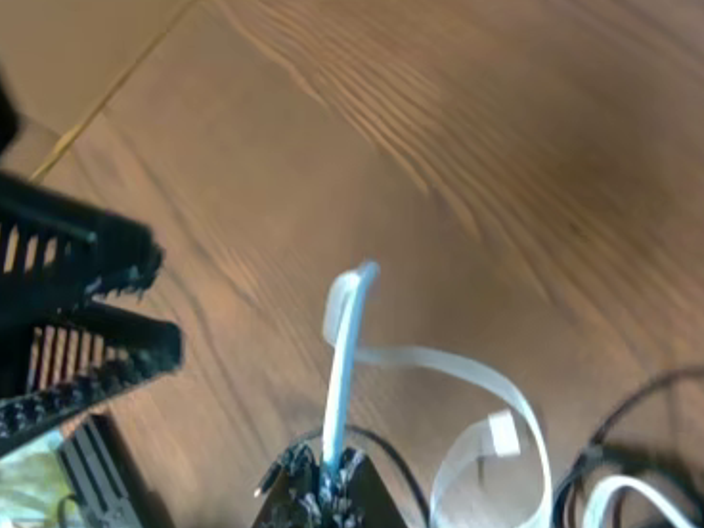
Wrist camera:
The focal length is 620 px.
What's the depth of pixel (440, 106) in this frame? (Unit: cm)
57.0

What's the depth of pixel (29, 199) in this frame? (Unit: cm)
16.3

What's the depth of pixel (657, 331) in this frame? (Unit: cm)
43.5

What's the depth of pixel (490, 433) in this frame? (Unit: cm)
46.0

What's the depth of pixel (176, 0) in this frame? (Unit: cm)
77.8

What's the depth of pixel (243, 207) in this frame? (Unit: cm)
63.5

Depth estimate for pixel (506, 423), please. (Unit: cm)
45.8

